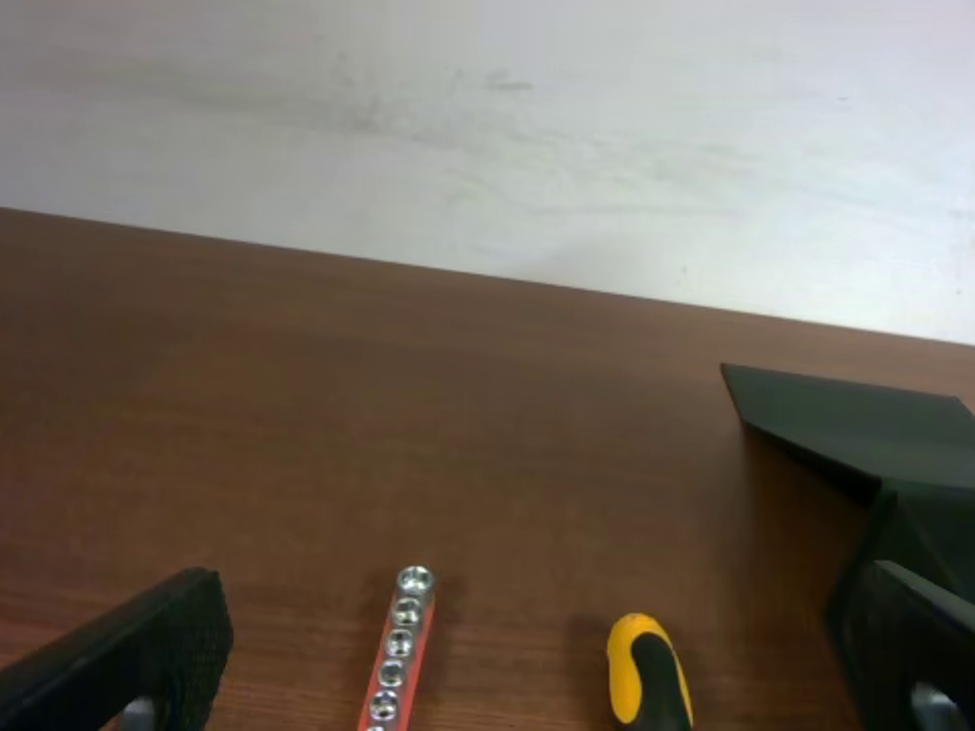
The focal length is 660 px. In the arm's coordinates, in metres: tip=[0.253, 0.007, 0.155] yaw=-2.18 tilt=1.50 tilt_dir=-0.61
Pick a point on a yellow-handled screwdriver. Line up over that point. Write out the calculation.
Yellow-handled screwdriver: pixel (648, 681)
Going straight down, the gripper lands: below the image
Gap right in the image ≈ 0.059 m
Gap up in the image ≈ 0.086 m
Image right, in the arm's axes = (cos(yaw), sin(yaw)) = (cos(-2.18), sin(-2.18)) = (-0.572, -0.820)
Image up, in the arm's axes = (-sin(yaw), cos(yaw)) = (0.820, -0.572)
Move = gap right · image right + gap up · image up = 0.059 · (-0.572, -0.820) + 0.086 · (0.820, -0.572) = (0.037, -0.098) m
Goal = tip + move = (0.253, 0.007) + (0.037, -0.098) = (0.290, -0.091) m
Distance to move = √(0.037² + (-0.098)²) = 0.105 m
Lined up to begin with (within 0.02 m)? 0.105 ≥ 0.02, so no
